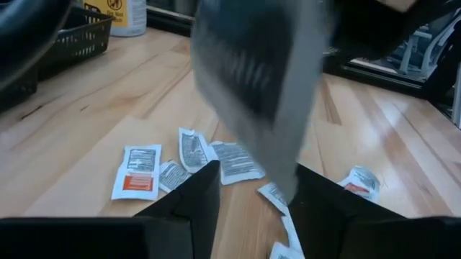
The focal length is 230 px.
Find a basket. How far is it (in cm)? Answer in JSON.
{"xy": [82, 39], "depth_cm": 30.3}
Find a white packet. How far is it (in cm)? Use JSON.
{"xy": [137, 180], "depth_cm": 18.7}
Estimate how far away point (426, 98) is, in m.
0.49
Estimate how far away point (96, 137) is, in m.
0.22
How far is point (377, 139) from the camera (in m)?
0.32
